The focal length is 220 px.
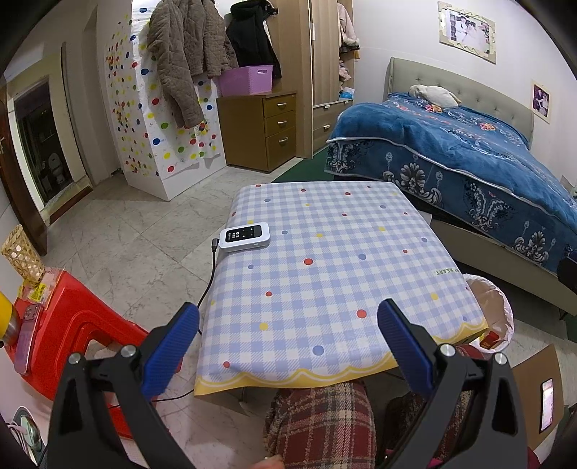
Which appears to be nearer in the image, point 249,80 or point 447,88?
point 249,80

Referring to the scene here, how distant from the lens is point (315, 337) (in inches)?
10.98

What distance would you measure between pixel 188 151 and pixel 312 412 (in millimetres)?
1619

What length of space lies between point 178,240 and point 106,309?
0.76m

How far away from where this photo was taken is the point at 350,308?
12.21 inches

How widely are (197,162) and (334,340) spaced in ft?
5.25

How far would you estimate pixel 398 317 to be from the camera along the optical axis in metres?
0.09

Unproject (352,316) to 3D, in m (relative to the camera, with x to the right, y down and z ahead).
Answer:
(0.093, 0.104, 0.299)

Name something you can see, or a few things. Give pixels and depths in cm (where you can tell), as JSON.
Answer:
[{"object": "blue blanket", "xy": [468, 152], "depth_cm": 51.4}, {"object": "pink liner", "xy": [494, 314]}, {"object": "red plastic stool", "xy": [72, 324]}]

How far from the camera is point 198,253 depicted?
102.4 centimetres

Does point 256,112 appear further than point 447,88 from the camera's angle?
No

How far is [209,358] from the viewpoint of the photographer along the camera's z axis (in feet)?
0.86

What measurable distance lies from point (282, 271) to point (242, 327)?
11.7 cm

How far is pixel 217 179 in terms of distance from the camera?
159.4 centimetres

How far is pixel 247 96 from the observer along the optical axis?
1250 mm

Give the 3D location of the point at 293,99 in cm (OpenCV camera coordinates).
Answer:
(3.8, -109.6, 143.8)

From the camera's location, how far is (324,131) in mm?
1812

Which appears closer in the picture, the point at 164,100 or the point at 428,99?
the point at 164,100
